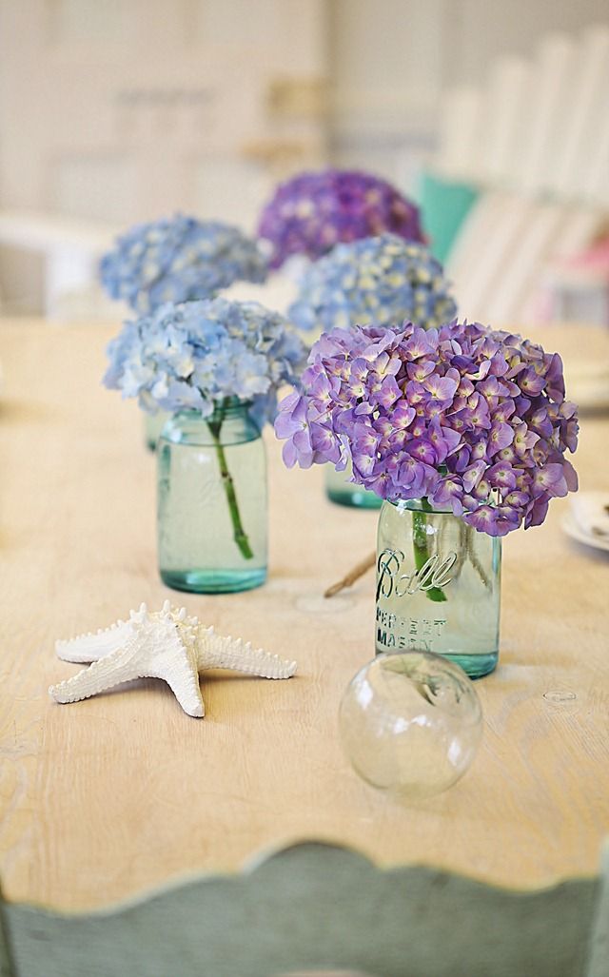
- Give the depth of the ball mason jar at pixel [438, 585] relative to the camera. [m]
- The depth is 1.244 m.
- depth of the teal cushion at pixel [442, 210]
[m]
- Roughly 3.678 m.
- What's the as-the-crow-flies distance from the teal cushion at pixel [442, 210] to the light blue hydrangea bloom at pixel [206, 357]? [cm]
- Estimated: 238.9 cm.
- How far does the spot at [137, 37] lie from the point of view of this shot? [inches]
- It's 158.0 in away.
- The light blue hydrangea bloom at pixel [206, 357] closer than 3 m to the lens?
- yes
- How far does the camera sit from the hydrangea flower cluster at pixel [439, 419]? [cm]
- 116.6 cm, roughly.
